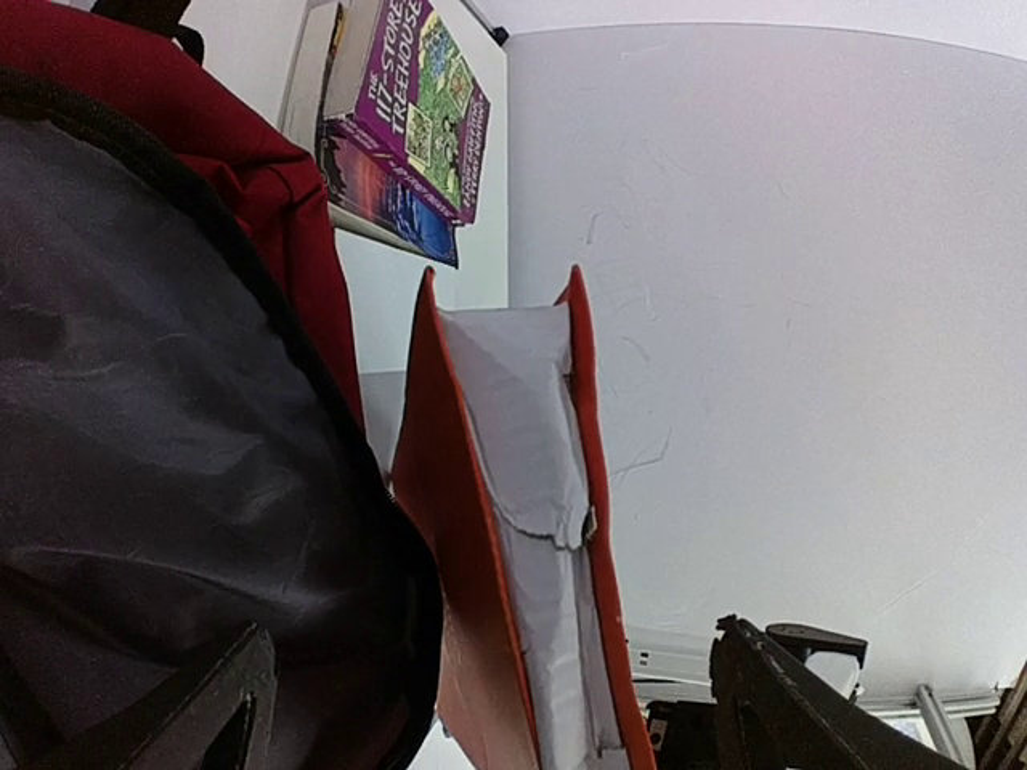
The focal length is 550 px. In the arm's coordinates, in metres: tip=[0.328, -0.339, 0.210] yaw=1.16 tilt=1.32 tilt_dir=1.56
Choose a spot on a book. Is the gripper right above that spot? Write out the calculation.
Book: at (405, 97)
Where the gripper would land: (132, 556)
Gap right in the image ≈ 0.229 m
Gap up in the image ≈ 0.227 m
Image right, in the arm's axes = (cos(yaw), sin(yaw)) = (cos(1.16), sin(1.16)) = (0.399, 0.917)
Image up, in the arm's axes = (-sin(yaw), cos(yaw)) = (-0.917, 0.399)
Move = gap right · image right + gap up · image up = 0.229 · (0.399, 0.917) + 0.227 · (-0.917, 0.399) = (-0.117, 0.301) m
Goal = tip + move = (0.328, -0.339) + (-0.117, 0.301) = (0.211, -0.038) m
Distance to move = √((-0.117)² + 0.301²) = 0.323 m
Lined up (within 0.02 m)? 0.323 ≥ 0.02, so no
